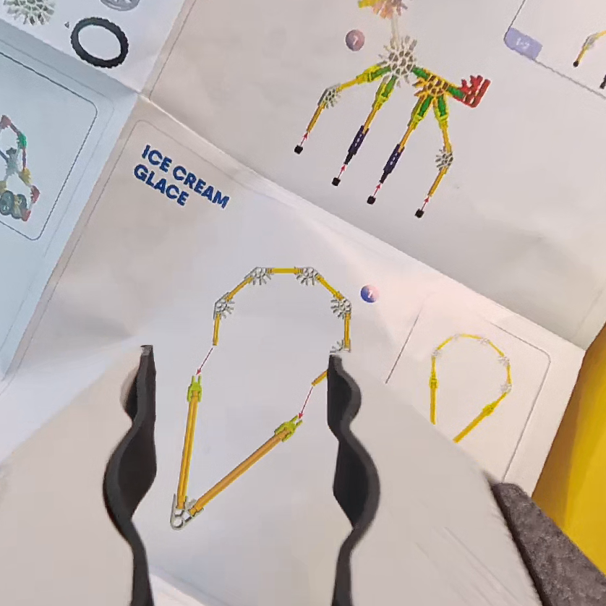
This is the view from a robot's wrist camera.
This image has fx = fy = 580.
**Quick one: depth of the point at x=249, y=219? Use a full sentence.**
The camera depth at the point at x=249, y=219 is 226 mm.

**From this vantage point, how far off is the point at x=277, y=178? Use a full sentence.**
The point at x=277, y=178 is at a depth of 234 mm.

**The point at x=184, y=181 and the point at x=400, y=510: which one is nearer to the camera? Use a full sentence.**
Measured from the camera, the closer of the point at x=184, y=181 and the point at x=400, y=510 is the point at x=400, y=510.

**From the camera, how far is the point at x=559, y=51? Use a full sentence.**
The point at x=559, y=51 lies at roughly 235 mm from the camera.

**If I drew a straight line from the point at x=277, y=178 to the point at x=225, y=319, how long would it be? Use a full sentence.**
Going straight from the point at x=277, y=178 to the point at x=225, y=319 covers 59 mm.

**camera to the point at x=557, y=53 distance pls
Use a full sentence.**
The point at x=557, y=53 is at a depth of 235 mm.

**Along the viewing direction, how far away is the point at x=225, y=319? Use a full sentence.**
Looking through the camera, the point at x=225, y=319 is about 213 mm away.

